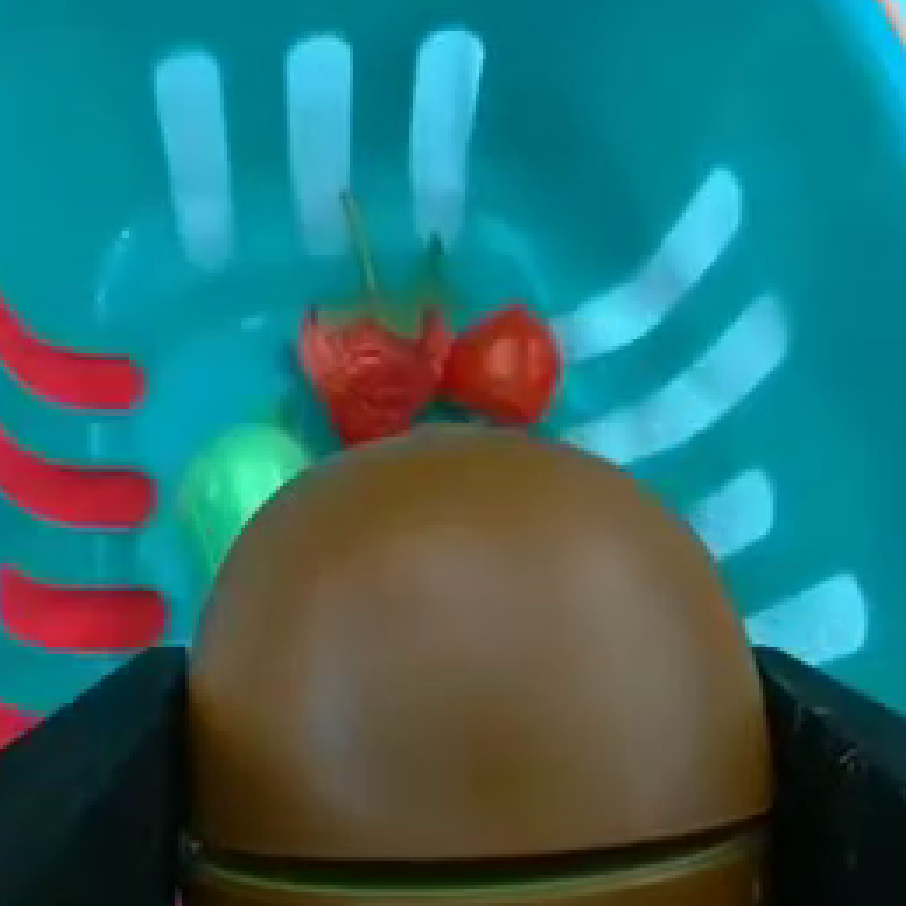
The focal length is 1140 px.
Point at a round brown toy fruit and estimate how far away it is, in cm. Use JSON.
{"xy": [466, 753], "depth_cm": 7.8}
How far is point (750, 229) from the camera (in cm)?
21.0
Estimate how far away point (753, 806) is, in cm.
8.6
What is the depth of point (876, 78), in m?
0.168
